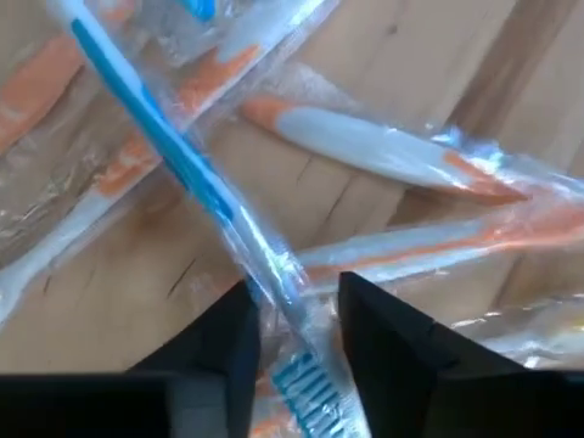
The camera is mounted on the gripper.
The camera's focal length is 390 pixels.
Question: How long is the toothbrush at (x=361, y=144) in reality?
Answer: About 9.1 cm

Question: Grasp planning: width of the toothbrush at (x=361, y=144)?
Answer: About 1.5 cm

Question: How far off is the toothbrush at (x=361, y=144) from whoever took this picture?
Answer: About 11.9 cm

